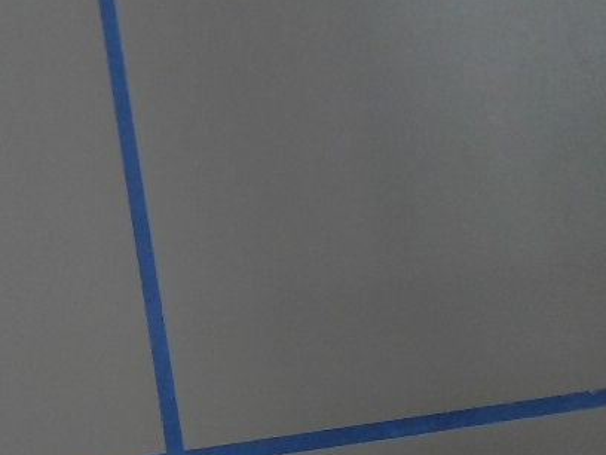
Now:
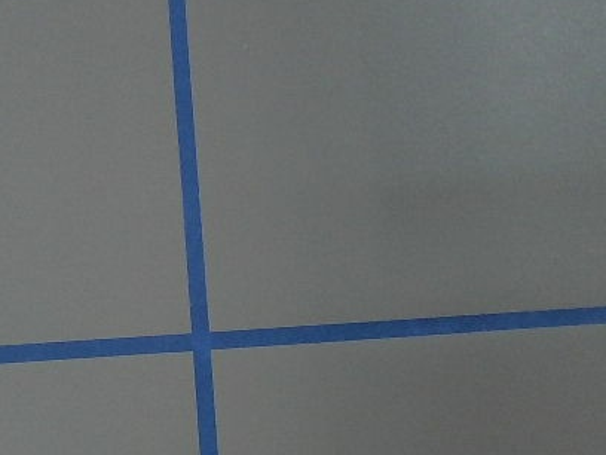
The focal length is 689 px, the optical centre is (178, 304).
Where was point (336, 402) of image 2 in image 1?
out of view
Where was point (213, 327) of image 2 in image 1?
[187, 446]
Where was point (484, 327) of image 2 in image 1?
[463, 423]
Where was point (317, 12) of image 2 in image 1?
[266, 122]
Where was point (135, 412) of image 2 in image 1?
out of view
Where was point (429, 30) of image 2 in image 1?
[379, 129]
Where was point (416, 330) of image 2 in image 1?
[393, 432]
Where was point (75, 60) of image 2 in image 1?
[32, 189]
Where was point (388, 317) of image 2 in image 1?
[363, 421]
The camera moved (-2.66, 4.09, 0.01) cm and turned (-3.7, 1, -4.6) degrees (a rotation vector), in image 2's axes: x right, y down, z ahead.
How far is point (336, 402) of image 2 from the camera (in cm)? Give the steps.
Match in image 1: out of view, so can't triangulate
Estimated depth: about 38.5 cm
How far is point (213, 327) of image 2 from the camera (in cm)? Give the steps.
Match in image 1: (187, 446)
Lens distortion: small
With the camera's turn undone = (187, 446) rotated by (3.7, -1, 4.6) degrees = (165, 400)
Shift in y = 400 - 327 = 73 px
Pixels from centre = 400 - 304 = 96 px
Depth = (focal length * move down - pixels from centre * move ahead) / shift = (689 * 4.09 - 96 * 0.01) / 73 = (2818.01 - 0.96) / 73 = 2817.05 / 73 = 38.6 cm
